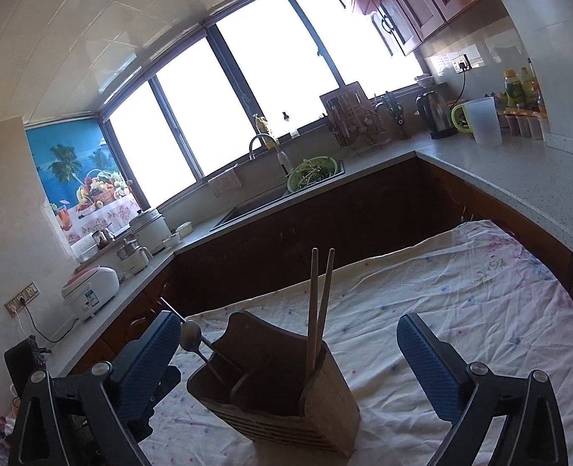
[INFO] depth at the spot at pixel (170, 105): 1.87 m
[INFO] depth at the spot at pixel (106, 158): 1.92 m
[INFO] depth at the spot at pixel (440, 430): 0.18 m
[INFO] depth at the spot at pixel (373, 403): 0.25 m
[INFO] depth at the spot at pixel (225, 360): 0.27 m
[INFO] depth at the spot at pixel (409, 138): 1.30 m
